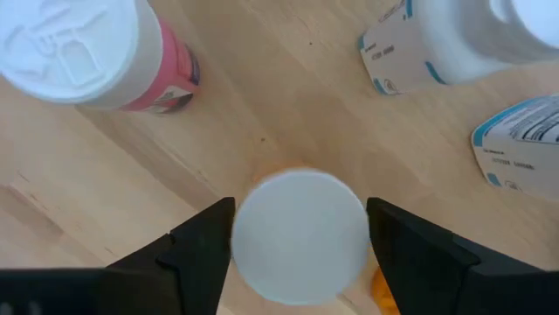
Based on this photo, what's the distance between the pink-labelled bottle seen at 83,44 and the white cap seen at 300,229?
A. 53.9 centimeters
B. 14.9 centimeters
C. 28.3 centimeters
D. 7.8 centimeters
D
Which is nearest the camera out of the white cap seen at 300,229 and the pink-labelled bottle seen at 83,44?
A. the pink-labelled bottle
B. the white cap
A
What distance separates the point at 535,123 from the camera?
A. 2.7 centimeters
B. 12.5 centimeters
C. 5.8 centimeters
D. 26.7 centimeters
B
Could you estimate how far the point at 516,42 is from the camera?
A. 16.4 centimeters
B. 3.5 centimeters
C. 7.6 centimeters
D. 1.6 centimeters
C
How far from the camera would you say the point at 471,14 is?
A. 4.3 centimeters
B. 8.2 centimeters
B
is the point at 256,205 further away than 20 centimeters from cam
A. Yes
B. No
B
